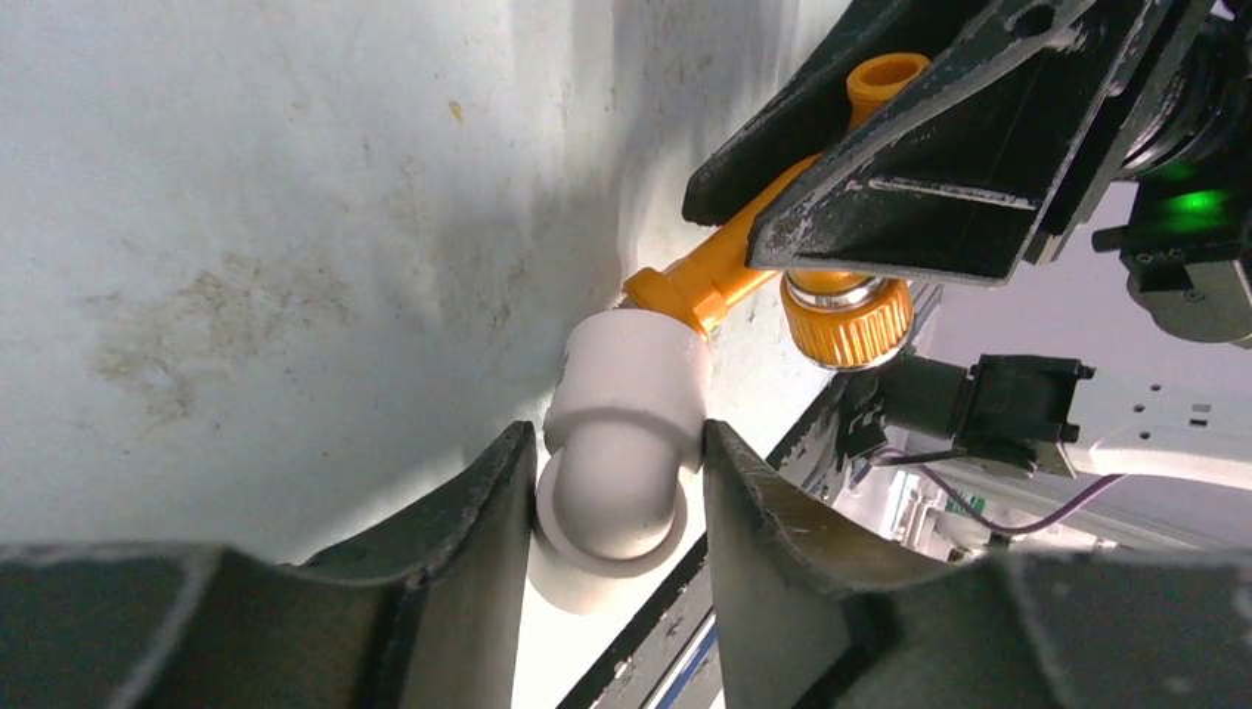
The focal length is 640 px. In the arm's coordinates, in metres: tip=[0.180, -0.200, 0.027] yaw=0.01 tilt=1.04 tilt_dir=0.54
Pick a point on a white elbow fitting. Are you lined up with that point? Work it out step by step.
White elbow fitting: pixel (623, 424)
Where the gripper would land if it went straight down: (540, 402)
Offset right in the image ≈ -0.011 m (as if seen from straight overhead; perspective puts the point's pixel right of the landing spot)
Offset up in the image ≈ 0.010 m (as if seen from straight overhead; perspective puts the point's pixel below the landing spot)
Image right, in the arm's axes = (cos(yaw), sin(yaw)) = (cos(0.01), sin(0.01)) = (1.000, 0.010)
Image up, in the arm's axes = (-sin(yaw), cos(yaw)) = (-0.010, 1.000)
Move = offset right × image right + offset up × image up = -0.011 × (1.000, 0.010) + 0.010 × (-0.010, 1.000) = (-0.011, 0.010) m
Goal = tip + move = (0.180, -0.200) + (-0.011, 0.010) = (0.169, -0.190) m
Length of the move = √((-0.011)² + 0.010²) = 0.015 m
Lined up (within 0.02 m)? 0.015 < 0.02, so yes
